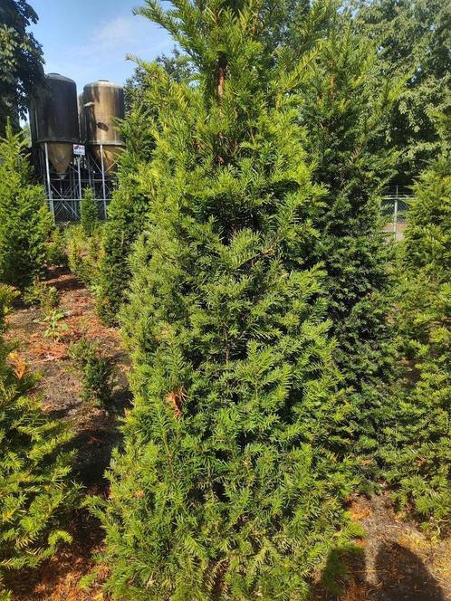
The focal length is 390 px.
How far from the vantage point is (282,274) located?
206 cm

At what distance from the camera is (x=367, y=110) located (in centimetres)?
413

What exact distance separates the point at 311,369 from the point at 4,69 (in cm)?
2047

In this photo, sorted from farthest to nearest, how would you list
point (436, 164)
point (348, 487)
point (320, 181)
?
point (436, 164) → point (320, 181) → point (348, 487)

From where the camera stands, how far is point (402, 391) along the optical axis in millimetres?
3340

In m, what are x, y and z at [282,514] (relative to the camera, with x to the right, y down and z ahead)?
(0.29, 1.11, 2.03)

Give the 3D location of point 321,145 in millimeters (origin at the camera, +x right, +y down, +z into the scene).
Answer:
(829, -1335, 3369)

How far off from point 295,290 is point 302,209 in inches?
17.3

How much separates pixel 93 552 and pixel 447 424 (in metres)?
2.70

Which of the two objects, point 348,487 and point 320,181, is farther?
point 320,181

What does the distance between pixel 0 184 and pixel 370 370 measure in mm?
8859

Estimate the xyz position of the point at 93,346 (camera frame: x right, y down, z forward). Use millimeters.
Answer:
(-1676, 582, 4984)

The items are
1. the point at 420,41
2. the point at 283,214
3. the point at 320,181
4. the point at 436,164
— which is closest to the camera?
the point at 283,214

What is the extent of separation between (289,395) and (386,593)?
1.67 m

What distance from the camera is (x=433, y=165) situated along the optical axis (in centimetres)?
695

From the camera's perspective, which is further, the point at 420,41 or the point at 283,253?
the point at 420,41

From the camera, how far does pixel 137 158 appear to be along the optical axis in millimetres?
7859

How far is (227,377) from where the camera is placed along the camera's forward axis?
196 centimetres

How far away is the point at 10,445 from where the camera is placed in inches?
90.5

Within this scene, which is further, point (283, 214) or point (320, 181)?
point (320, 181)

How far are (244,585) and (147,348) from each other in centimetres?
132

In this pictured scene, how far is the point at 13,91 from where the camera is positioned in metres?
18.6

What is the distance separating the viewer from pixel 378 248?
3455 millimetres
